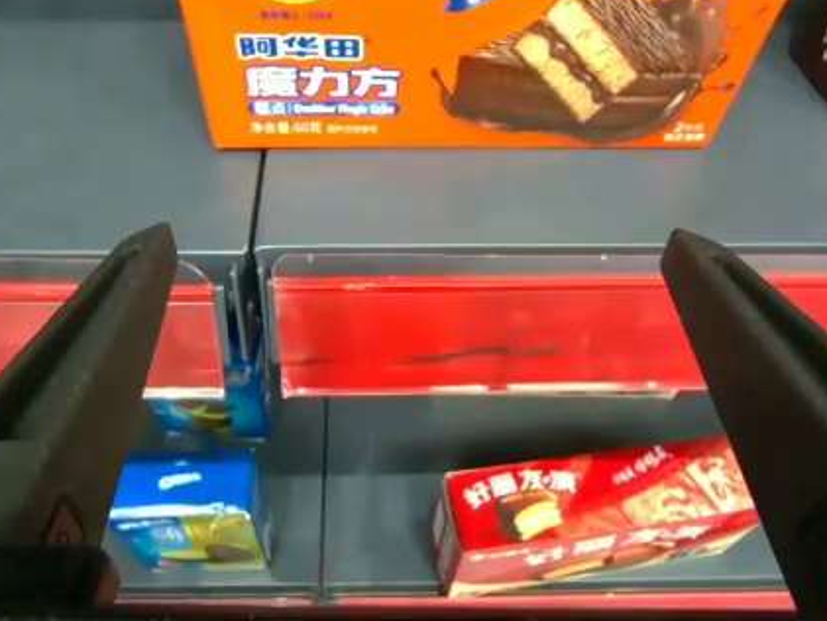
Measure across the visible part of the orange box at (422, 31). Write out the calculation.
True size: about 16.6 cm
Opposite edges: (189, 31), (767, 31)
Size in the image = 767 - 189 = 578 px
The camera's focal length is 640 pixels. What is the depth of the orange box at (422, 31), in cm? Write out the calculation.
Depth = focal length * true size / size in the image = 640 * 16.6 / 578 = 18.4 cm
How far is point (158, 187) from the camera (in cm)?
21.0
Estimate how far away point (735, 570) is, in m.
0.48
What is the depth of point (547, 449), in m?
0.53
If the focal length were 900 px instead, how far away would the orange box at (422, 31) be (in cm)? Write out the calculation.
Depth = focal length * true size / size in the image = 900 * 16.6 / 578 = 25.8 cm
